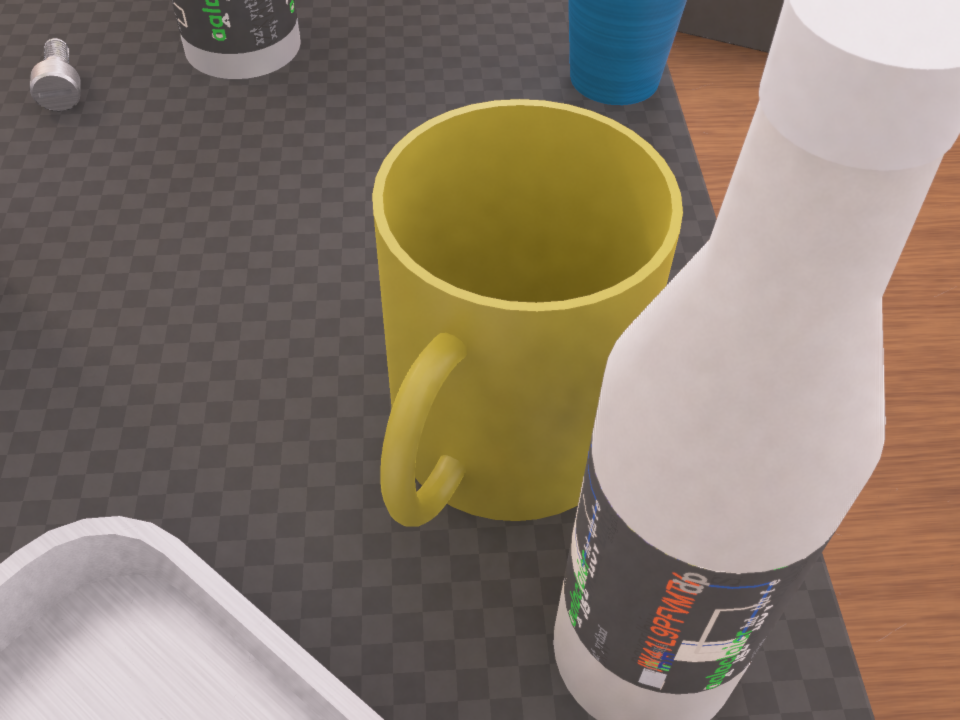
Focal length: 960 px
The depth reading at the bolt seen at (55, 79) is 47cm.
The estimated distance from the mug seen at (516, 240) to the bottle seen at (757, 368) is 19cm.
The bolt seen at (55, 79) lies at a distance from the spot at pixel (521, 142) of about 27cm.
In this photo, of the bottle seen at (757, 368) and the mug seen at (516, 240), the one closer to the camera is the bottle.
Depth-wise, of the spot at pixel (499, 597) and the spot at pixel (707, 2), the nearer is the spot at pixel (499, 597).
